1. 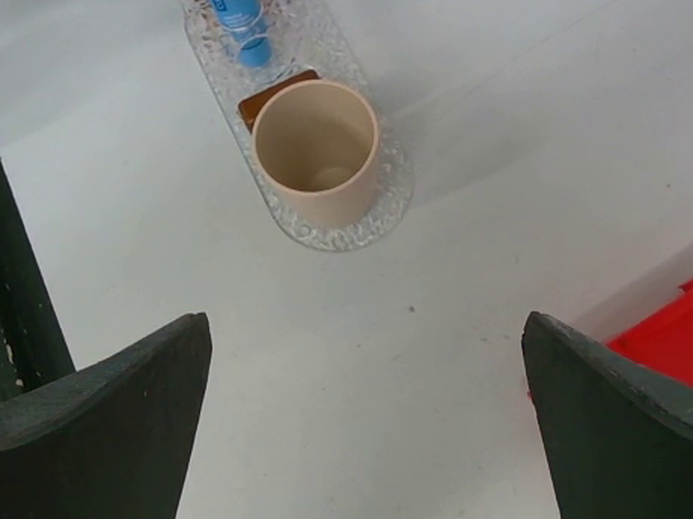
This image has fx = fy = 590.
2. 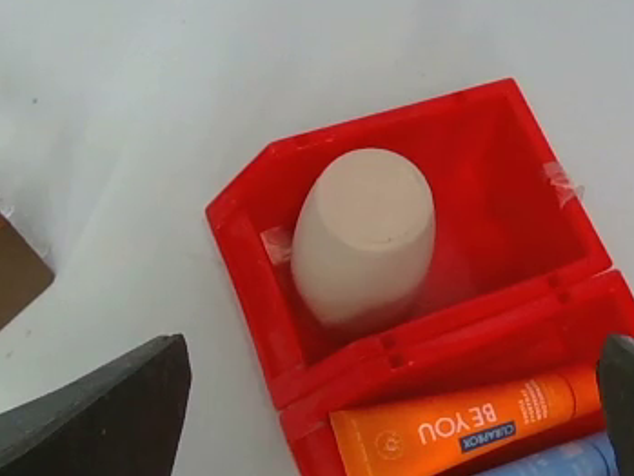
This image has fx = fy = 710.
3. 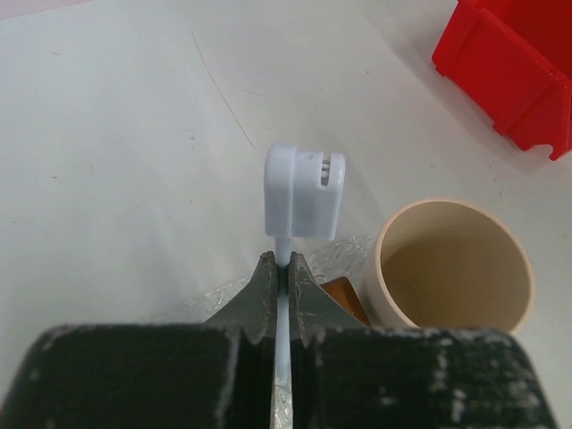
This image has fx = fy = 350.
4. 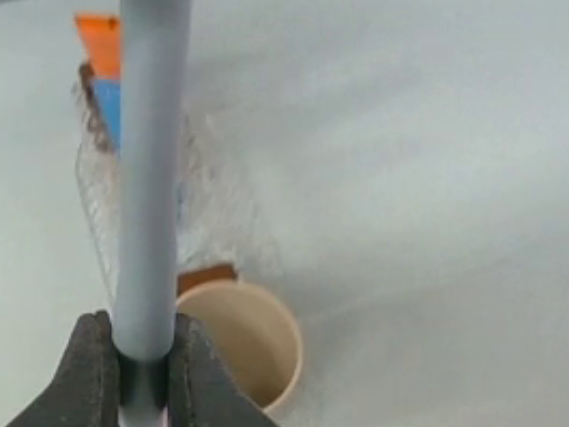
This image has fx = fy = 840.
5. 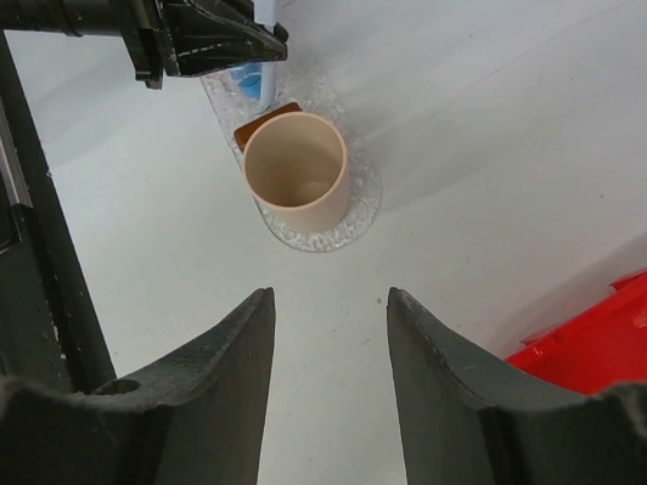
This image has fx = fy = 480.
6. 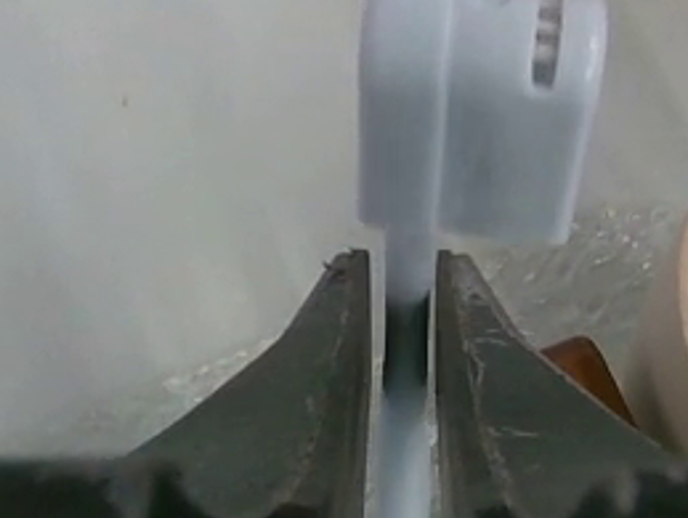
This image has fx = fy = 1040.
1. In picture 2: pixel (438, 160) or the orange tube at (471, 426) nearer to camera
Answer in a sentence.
Between pixel (438, 160) and the orange tube at (471, 426), the one that comes first in depth is the orange tube at (471, 426).
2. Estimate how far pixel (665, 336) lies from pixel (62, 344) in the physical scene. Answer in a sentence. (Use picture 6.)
A straight line from pixel (62, 344) to pixel (665, 336) would be 6 inches long.
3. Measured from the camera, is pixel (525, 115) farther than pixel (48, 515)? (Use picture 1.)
Yep.
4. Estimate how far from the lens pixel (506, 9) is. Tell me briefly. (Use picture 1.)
The distance between the lens and pixel (506, 9) is 19 inches.
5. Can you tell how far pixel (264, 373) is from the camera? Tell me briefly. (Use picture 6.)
The range from the camera to pixel (264, 373) is 4 inches.
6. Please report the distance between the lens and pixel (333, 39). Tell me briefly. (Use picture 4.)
Pixel (333, 39) is at a depth of 27 inches.
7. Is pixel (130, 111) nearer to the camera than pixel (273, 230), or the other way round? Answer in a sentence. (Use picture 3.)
Comparing pixel (273, 230) with pixel (130, 111), the nearer to the camera is pixel (273, 230).
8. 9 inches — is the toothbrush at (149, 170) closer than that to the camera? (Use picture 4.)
Yep.
